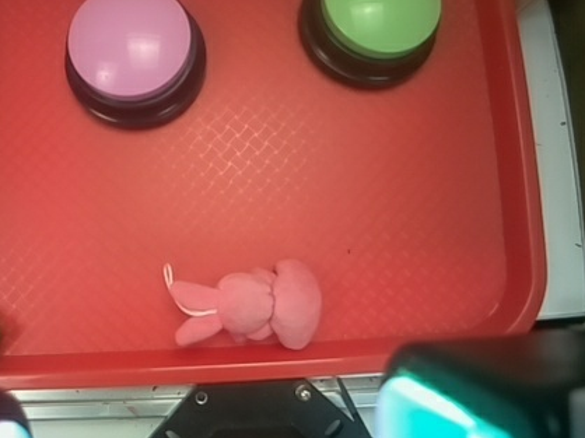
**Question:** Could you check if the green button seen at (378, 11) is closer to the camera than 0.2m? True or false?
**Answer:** false

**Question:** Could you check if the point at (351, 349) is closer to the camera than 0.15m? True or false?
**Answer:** false

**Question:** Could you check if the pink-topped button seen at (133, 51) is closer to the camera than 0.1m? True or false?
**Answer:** false

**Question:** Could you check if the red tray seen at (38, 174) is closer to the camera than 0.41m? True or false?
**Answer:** true

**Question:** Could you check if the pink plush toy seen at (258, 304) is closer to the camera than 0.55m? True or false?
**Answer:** true

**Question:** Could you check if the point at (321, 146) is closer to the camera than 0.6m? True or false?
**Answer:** true

